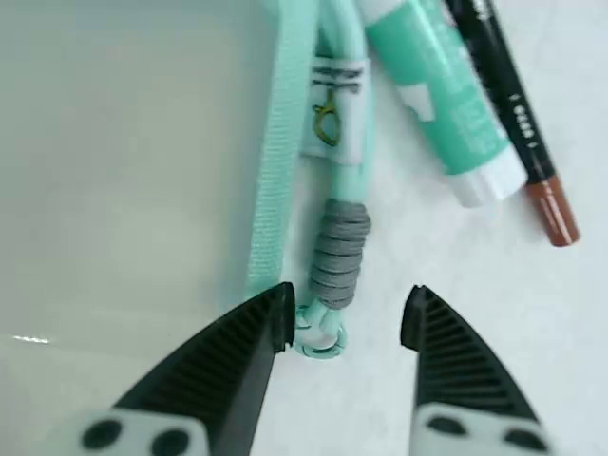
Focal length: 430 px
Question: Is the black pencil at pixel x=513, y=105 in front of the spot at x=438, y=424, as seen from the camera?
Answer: No.

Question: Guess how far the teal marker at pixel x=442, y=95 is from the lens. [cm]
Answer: 11.4

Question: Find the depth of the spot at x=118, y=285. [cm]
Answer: 16.1

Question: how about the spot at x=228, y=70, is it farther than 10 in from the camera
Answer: No.

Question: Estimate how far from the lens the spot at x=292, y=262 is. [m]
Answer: 0.155

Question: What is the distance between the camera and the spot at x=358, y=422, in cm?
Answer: 18.1

